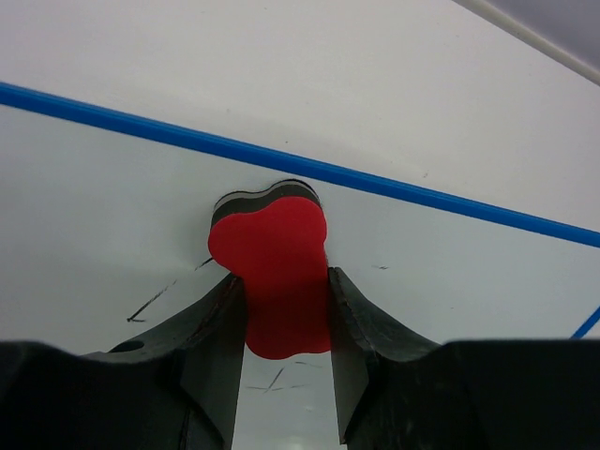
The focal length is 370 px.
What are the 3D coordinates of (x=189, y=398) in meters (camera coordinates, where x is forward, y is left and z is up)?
(0.071, 0.022, -0.033)

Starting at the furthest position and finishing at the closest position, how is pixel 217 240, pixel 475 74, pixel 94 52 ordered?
pixel 475 74, pixel 94 52, pixel 217 240

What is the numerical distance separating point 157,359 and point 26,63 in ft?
0.888

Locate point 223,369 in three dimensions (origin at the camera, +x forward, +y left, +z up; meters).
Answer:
(0.100, 0.021, -0.038)

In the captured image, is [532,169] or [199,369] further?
[532,169]

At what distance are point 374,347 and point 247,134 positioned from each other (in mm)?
247

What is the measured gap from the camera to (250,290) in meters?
0.131

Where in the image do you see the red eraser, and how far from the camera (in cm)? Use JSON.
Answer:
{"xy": [270, 248], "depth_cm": 12.4}

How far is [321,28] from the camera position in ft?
1.055

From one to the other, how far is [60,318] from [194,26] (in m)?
0.233

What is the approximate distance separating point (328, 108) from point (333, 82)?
24 millimetres

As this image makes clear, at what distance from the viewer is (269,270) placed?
12.7 cm

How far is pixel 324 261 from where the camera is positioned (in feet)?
0.410

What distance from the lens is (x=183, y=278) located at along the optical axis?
15.7 cm

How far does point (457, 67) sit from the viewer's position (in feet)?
1.204

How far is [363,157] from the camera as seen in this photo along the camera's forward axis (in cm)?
32.3

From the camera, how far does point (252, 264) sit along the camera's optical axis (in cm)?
12.6

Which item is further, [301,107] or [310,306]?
[301,107]
